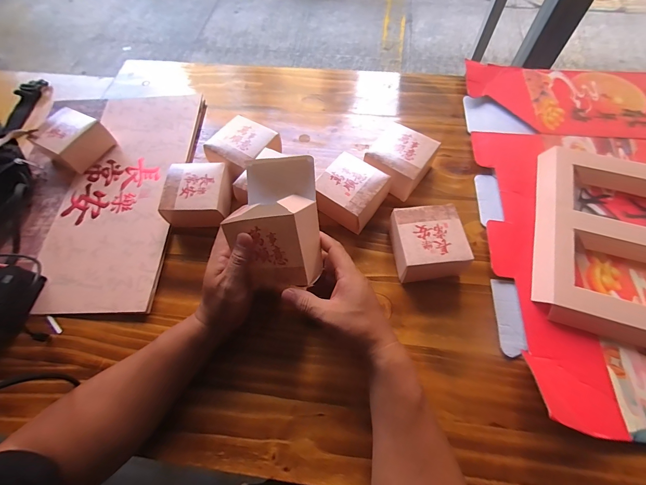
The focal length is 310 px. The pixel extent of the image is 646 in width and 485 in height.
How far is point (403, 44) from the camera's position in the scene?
6.723 ft

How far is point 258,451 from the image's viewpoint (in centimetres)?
35.3

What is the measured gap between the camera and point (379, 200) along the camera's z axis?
0.473 m

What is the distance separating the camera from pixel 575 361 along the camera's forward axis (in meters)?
0.375

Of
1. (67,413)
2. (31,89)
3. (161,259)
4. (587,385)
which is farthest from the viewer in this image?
(31,89)

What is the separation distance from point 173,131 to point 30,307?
1.162 ft

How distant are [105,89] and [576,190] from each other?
88.5 centimetres

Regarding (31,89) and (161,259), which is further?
(31,89)

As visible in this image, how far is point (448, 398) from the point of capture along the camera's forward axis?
373mm

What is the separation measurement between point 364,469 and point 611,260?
426 millimetres

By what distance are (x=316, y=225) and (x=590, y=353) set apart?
1.202 feet

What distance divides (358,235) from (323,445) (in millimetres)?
272

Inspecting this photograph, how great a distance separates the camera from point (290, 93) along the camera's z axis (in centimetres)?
64.2

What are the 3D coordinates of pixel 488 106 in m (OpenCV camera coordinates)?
(0.307, -0.253, 0.582)

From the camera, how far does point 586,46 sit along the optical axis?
6.507 ft

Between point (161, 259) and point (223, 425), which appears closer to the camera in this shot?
point (223, 425)

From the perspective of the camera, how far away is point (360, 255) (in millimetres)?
453

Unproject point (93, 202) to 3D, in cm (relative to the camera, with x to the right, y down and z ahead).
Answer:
(-38.1, -6.6, 52.1)

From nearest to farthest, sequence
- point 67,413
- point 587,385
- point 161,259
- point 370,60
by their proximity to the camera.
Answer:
point 67,413, point 587,385, point 161,259, point 370,60

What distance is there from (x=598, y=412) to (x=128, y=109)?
33.83 inches

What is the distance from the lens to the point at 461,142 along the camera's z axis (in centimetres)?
54.4

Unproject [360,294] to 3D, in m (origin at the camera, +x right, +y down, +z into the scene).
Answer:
(0.039, 0.055, 0.329)

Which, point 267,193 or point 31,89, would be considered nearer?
point 267,193
